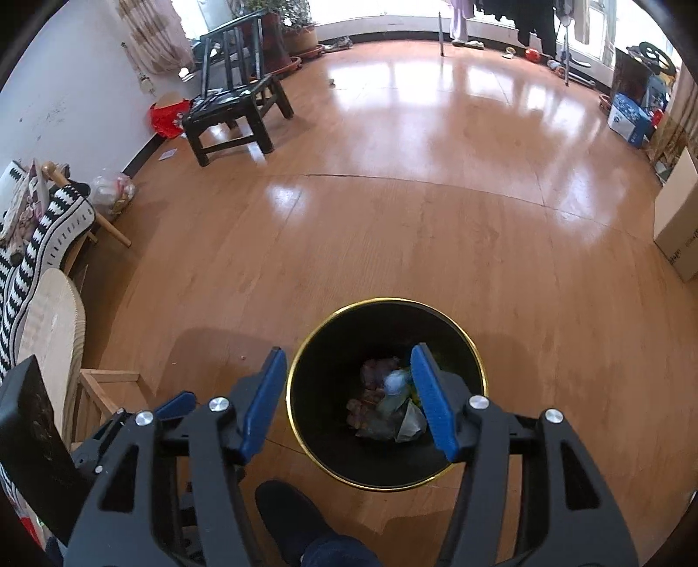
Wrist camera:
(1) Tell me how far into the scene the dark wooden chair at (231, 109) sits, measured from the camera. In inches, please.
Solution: About 33.5 inches
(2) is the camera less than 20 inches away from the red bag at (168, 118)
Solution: No
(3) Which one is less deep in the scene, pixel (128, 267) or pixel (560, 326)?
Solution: Pixel (560, 326)
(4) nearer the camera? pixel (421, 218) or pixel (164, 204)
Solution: Pixel (421, 218)
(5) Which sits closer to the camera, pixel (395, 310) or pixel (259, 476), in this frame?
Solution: Pixel (395, 310)
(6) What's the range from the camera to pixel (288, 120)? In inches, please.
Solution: About 45.2 inches
